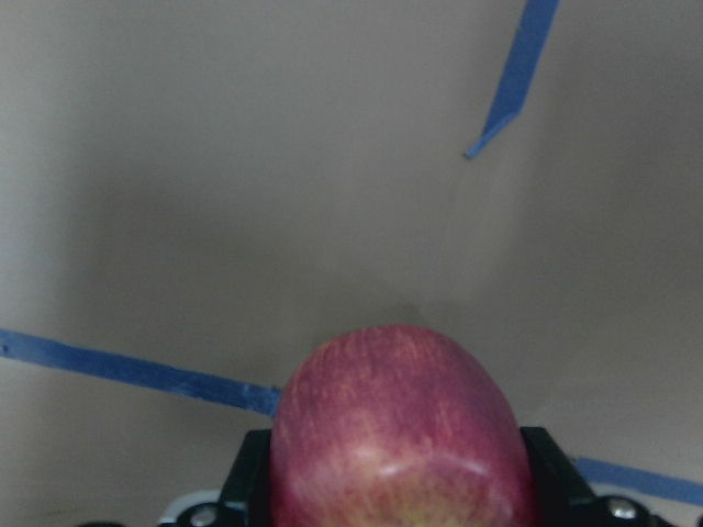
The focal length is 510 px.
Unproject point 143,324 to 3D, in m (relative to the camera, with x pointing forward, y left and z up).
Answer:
(0.170, 0.070, -0.020)

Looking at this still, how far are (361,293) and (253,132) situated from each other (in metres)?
0.06

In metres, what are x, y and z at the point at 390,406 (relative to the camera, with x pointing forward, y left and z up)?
(0.129, -0.009, -0.036)

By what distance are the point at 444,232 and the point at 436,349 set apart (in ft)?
0.13

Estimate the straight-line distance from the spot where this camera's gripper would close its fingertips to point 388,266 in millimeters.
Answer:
58

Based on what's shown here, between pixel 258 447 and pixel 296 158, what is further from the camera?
pixel 296 158

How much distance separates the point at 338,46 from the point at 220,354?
0.349 ft

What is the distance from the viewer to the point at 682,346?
0.596 ft

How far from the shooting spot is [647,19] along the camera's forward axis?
0.16 metres

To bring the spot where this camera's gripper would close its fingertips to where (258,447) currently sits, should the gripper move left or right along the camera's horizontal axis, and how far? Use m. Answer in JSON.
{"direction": "left", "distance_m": 0.038}

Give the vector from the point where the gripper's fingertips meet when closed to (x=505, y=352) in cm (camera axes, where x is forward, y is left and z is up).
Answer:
(1.8, -4.1, 2.7)

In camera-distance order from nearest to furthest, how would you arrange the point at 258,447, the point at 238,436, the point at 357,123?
the point at 258,447
the point at 357,123
the point at 238,436

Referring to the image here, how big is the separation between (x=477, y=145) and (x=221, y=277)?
0.09 m

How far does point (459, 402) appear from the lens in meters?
0.13

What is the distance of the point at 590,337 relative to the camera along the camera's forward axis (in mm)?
179

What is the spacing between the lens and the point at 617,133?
0.16 m

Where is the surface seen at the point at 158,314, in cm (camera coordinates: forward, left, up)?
(16.9, 6.5, -1.6)

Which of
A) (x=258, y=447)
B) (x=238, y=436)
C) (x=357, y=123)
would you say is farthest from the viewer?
(x=238, y=436)

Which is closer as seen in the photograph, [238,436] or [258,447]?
[258,447]

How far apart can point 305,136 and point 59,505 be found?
15.8 cm

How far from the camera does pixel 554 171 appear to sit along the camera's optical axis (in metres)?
0.17

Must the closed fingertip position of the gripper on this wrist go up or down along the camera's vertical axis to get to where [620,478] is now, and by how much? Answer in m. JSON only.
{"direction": "down", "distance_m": 0.023}

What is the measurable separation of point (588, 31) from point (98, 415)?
8.04 inches

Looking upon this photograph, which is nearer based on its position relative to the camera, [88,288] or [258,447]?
[258,447]

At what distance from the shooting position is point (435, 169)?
163mm

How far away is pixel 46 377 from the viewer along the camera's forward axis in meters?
0.17

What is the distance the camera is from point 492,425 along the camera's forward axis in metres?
0.13
